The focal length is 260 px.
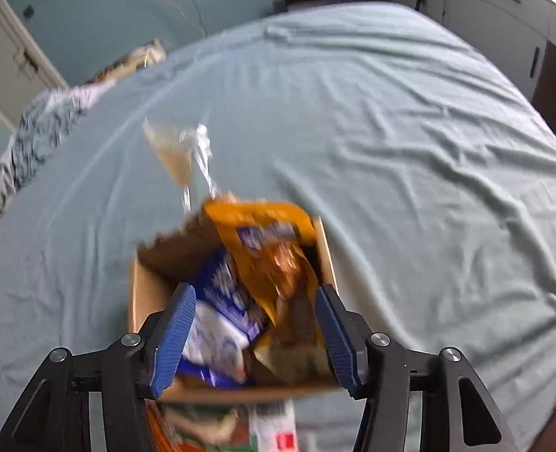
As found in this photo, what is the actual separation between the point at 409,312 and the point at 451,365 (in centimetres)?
18.1

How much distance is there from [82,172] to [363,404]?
1.805 feet

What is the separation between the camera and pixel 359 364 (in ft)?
0.23

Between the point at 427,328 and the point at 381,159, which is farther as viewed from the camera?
the point at 381,159

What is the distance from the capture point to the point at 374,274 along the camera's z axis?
0.25m

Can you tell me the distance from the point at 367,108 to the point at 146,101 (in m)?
0.46

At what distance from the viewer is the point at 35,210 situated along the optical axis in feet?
1.35

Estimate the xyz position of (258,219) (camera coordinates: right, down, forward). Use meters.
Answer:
(-0.010, -0.004, 0.146)

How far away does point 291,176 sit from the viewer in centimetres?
32.7

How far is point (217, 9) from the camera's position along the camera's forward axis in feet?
3.95

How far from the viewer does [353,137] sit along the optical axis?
0.33 metres

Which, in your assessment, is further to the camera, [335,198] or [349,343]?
[335,198]

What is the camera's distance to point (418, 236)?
0.835 ft

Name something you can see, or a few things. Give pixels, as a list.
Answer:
- blue bag (221, 308)
- orange bag (273, 257)
- box (144, 295)

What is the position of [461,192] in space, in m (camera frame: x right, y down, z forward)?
(0.217, -0.038, 0.260)

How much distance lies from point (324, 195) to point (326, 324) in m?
0.22

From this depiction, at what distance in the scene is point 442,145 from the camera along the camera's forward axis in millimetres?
292

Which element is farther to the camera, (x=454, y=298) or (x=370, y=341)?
(x=454, y=298)
